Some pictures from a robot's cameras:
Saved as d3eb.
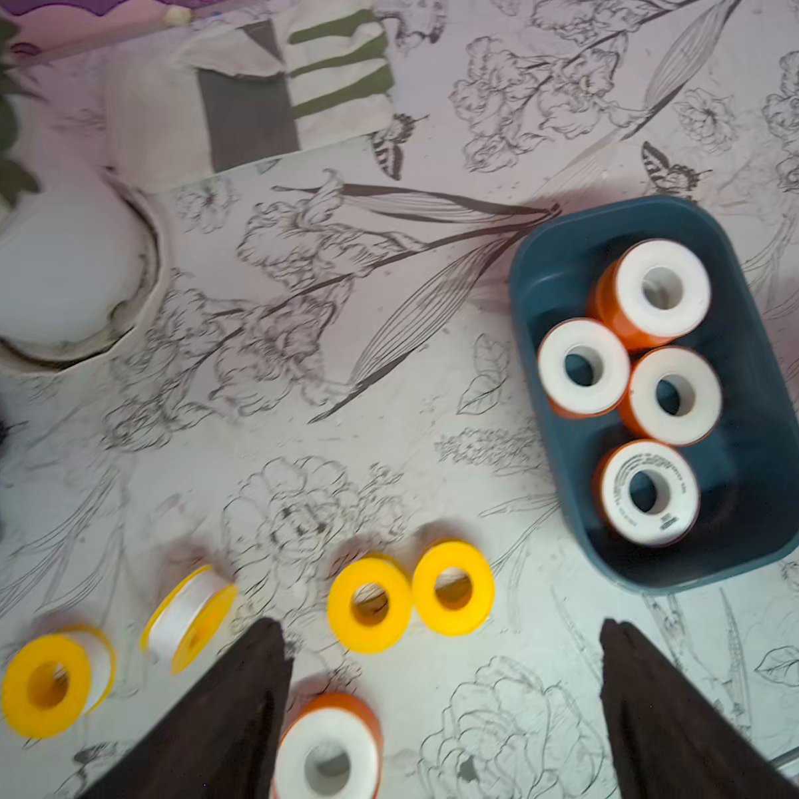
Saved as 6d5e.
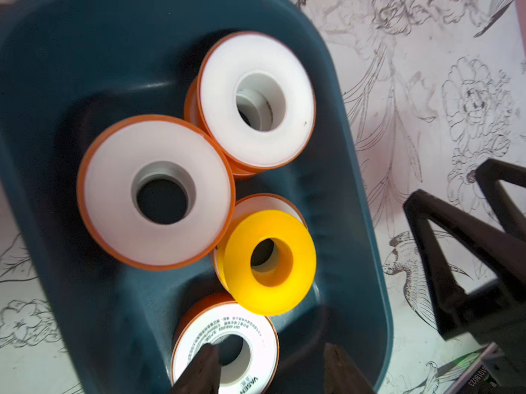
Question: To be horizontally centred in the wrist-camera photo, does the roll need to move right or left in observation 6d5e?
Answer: Right.

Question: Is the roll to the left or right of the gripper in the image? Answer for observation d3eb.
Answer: Right.

